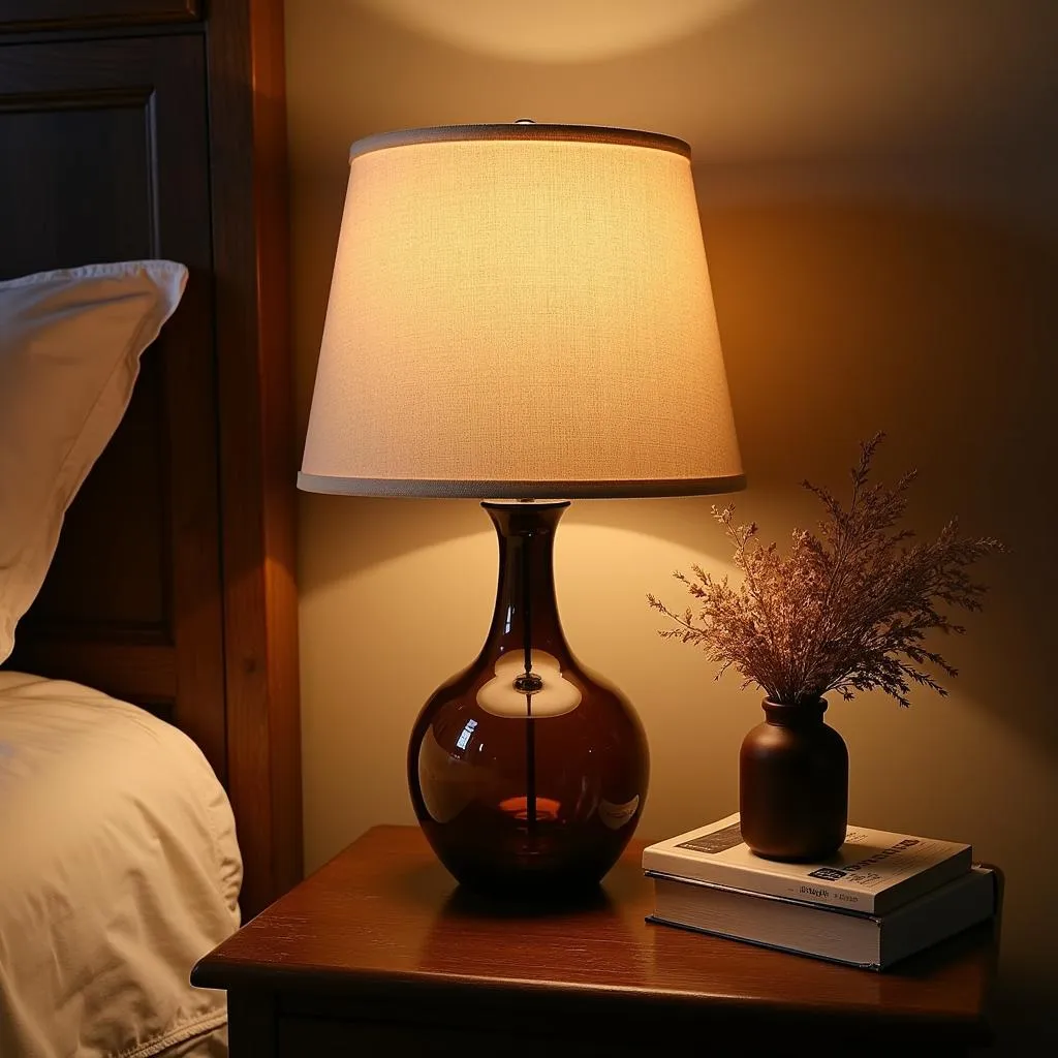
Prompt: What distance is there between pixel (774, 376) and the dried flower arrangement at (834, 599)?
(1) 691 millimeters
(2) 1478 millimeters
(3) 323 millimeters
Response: (3) 323 millimeters

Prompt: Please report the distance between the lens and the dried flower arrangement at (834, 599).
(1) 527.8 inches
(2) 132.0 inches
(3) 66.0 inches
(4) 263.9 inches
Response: (3) 66.0 inches

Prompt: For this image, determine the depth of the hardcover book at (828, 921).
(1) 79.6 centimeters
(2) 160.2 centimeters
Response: (2) 160.2 centimeters

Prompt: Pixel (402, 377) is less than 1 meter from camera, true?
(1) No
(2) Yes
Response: (1) No

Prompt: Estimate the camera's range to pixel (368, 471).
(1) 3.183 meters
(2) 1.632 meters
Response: (2) 1.632 meters

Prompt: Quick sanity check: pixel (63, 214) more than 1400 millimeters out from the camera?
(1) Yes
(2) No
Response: (1) Yes

